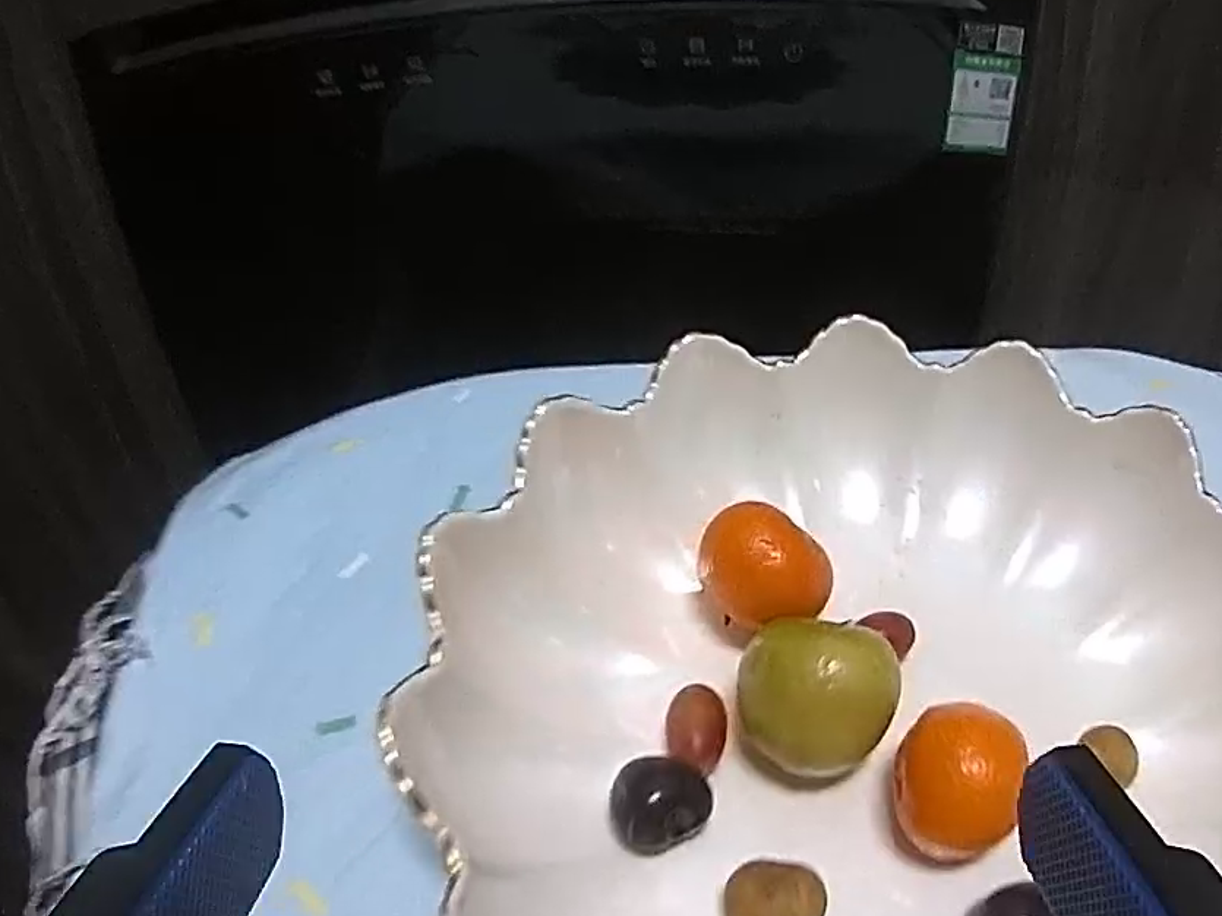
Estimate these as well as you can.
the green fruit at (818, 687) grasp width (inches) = 1.7
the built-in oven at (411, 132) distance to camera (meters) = 0.480
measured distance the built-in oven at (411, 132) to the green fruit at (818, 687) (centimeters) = 40.4
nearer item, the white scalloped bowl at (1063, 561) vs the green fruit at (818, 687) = green fruit
